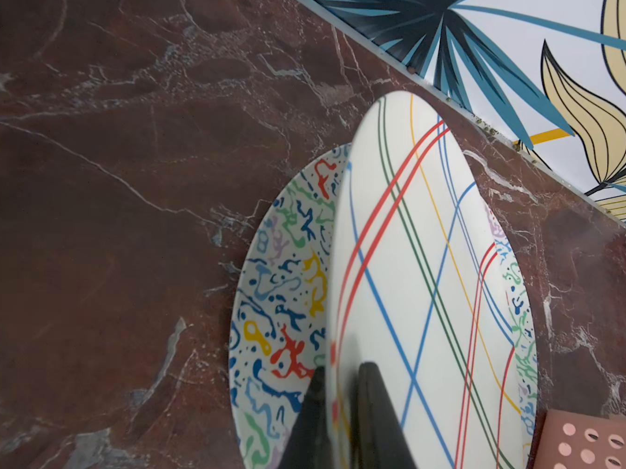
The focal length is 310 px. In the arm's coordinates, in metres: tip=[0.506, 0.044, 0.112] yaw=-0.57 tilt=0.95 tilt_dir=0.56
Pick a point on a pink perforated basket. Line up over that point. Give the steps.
Pink perforated basket: pixel (591, 447)
Where the gripper would land: (267, 356)
Error right in the image ≈ 0.237 m
Error up in the image ≈ -0.064 m
Image right, in the arm's axes = (cos(yaw), sin(yaw)) = (cos(-0.57), sin(-0.57)) = (0.842, -0.540)
Image up, in the arm's axes = (-sin(yaw), cos(yaw)) = (0.540, 0.842)
Move = error right × image right + error up × image up = 0.237 × (0.842, -0.540) + (-0.064) × (0.540, 0.842) = (0.165, -0.182) m
Goal = tip + move = (0.506, 0.044) + (0.165, -0.182) = (0.671, -0.138) m
Length of the move = √(0.165² + (-0.182)²) = 0.246 m
Lined up before moving (within 0.02 m)? 0.246 ≥ 0.02, so no
